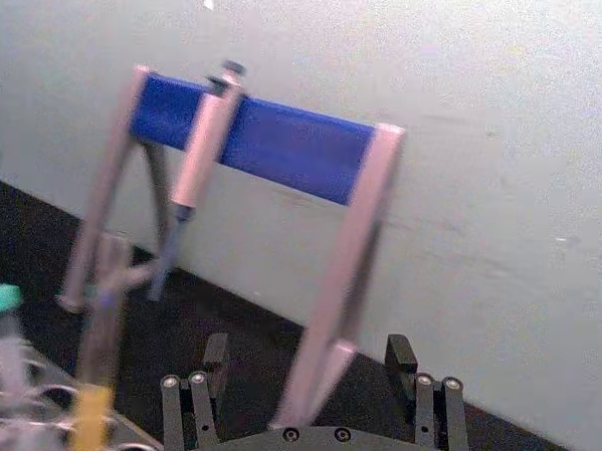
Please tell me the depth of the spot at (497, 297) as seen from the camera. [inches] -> 16.3in or so.
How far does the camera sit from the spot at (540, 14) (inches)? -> About 13.7in.
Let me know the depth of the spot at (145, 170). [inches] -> Depth: 22.9in.
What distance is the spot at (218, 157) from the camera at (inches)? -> Around 14.6in.
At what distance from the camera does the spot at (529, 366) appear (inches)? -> 16.2in.
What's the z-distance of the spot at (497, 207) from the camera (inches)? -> 15.6in, roughly.
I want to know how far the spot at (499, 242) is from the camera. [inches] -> The spot at (499, 242) sits about 15.8in away.
